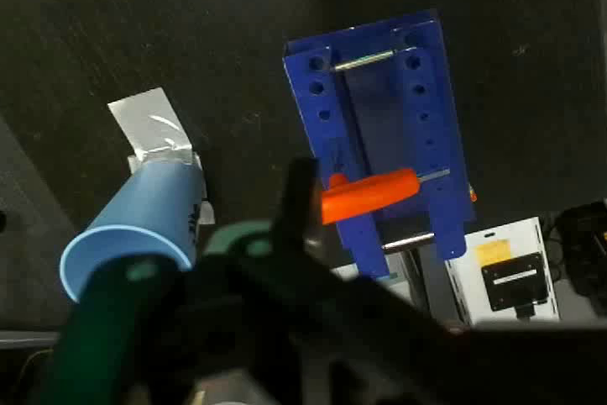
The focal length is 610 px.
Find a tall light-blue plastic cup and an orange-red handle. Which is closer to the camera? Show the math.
Tall light-blue plastic cup: at (144, 223), depth ≈ 41.9 cm
Orange-red handle: at (365, 196), depth ≈ 36.8 cm
Comparison: 36.8 < 41.9
Closer: orange-red handle
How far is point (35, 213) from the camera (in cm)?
164.8
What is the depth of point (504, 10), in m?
0.491
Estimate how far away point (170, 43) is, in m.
0.490
